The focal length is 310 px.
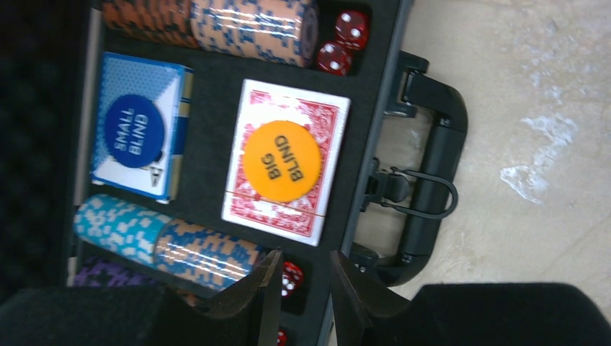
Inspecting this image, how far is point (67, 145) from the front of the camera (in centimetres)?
23.3

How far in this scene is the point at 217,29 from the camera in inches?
7.16

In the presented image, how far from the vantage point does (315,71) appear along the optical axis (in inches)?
7.32

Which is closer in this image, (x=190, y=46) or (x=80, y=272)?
(x=190, y=46)

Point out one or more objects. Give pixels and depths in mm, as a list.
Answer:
- blue disc (135, 130): 206 mm
- handle (432, 166): 207 mm
- orange disc (282, 161): 187 mm

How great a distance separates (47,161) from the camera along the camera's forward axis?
0.225m

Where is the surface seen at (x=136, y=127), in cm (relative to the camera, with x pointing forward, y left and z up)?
(20.6, 11.6, 3.2)

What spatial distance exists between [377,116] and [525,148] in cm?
11.4

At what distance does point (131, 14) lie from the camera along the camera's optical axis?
195 mm

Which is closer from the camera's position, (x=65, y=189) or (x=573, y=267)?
(x=573, y=267)

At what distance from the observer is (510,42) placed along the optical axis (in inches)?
8.12

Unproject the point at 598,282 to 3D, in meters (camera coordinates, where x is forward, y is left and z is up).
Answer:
(0.209, -0.195, -0.071)

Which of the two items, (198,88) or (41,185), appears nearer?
(198,88)

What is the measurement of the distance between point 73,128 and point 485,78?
0.986 ft

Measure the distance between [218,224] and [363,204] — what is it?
9.8 centimetres

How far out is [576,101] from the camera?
0.201 meters

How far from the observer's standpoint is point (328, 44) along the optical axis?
0.187 m

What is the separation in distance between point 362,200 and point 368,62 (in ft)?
0.264
